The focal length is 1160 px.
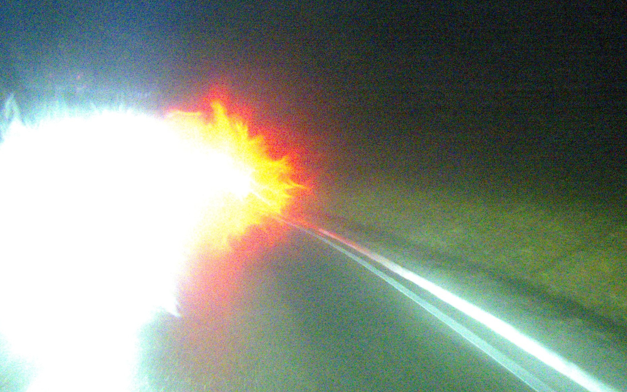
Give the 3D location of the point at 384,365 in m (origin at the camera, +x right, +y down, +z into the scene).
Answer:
(0.57, 1.35, 9.29)

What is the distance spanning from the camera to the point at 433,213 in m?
24.9

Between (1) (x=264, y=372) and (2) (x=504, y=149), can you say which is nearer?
(1) (x=264, y=372)

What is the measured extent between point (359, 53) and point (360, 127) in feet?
14.5

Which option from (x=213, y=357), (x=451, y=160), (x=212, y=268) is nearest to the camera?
(x=213, y=357)

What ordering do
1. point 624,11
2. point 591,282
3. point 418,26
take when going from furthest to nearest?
point 418,26
point 624,11
point 591,282

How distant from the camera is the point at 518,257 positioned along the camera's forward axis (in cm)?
1661

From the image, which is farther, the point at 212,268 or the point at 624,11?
the point at 624,11

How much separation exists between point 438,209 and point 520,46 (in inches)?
239

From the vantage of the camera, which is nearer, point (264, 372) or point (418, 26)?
point (264, 372)

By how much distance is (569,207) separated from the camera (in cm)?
1772

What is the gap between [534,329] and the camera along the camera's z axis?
10177 millimetres

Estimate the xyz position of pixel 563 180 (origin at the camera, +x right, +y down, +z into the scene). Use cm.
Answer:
(425, -27, 1966)

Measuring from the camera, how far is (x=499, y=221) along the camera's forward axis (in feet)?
65.6

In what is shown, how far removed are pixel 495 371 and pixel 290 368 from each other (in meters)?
1.61

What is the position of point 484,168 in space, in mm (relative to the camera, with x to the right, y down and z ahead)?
(3812, -612, 25883)

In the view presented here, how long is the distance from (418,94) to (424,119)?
65.8 inches

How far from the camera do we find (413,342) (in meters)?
10.4

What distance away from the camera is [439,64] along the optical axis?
4219 centimetres

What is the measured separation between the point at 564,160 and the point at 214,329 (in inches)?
474

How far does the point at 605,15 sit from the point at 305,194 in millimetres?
22532

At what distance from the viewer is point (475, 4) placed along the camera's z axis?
28.2m

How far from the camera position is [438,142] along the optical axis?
36.2 metres
